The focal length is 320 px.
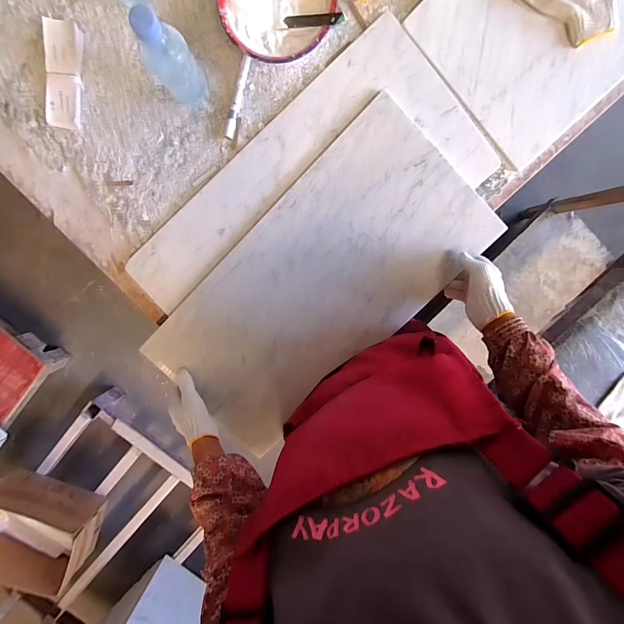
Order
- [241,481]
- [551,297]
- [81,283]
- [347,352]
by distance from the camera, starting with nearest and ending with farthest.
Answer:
1. [241,481]
2. [347,352]
3. [551,297]
4. [81,283]

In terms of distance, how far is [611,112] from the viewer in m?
1.42

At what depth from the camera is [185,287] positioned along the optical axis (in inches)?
23.12

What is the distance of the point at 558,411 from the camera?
395mm

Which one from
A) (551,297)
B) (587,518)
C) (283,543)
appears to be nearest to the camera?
(587,518)

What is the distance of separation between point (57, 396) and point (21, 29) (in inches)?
60.40

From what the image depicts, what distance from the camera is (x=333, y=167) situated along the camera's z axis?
0.53m

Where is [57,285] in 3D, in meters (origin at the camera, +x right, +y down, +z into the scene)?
(-1.107, -0.115, 1.404)

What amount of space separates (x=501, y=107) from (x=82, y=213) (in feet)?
2.44

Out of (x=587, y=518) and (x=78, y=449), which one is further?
(x=78, y=449)

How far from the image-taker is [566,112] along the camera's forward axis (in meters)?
0.53

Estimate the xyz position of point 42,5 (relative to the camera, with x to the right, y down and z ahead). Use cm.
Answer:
(-43.5, -49.5, 52.1)

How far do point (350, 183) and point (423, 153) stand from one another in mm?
128

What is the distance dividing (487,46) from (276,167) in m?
0.39

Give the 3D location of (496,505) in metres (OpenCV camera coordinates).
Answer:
(0.109, 0.115, 0.192)

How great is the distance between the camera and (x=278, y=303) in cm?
57.6

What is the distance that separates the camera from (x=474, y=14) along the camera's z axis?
50.7cm

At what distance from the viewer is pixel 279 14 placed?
1.648 feet

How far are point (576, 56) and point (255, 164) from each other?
0.54 metres

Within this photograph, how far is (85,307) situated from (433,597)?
1.73 m

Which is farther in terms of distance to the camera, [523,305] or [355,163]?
[523,305]

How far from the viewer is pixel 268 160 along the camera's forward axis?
0.54 m

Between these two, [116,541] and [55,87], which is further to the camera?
[116,541]
